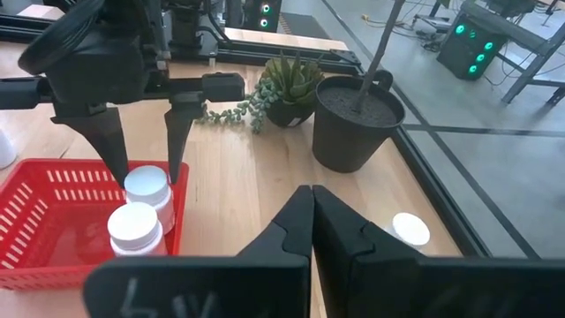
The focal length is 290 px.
| the spot at (278,36) z distance from camera | 0.74 metres |
| larger camera distance the spot at (25,171) or the spot at (410,106) | The spot at (410,106) |
| nearest pick (the spot at (523,56), the spot at (546,185)) | The spot at (546,185) |
| the spot at (471,251) distance from viewpoint | 0.33 metres |
